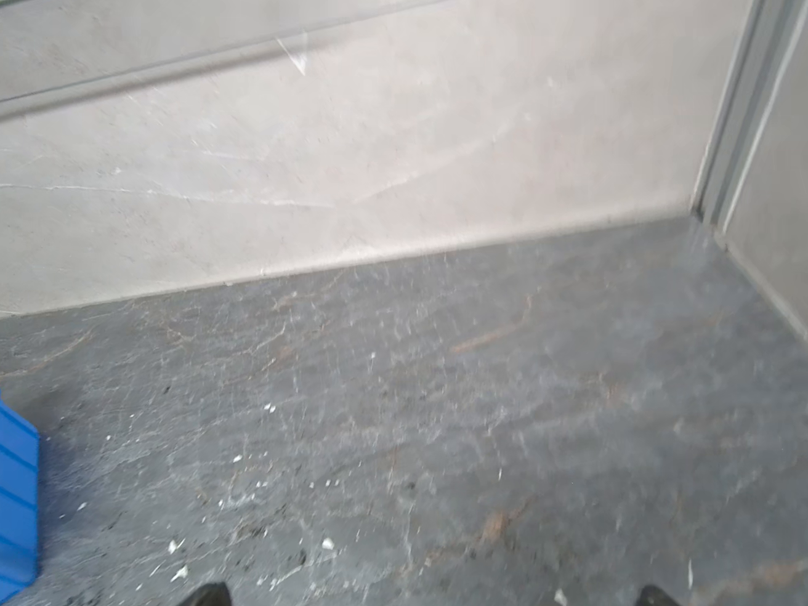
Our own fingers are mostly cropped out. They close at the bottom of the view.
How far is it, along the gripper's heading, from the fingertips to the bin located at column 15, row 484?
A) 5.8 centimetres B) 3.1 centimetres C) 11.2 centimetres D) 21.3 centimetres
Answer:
D
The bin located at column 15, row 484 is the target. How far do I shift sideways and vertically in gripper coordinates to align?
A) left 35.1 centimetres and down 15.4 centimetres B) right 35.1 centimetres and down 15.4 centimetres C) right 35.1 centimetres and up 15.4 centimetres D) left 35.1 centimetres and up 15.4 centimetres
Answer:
A
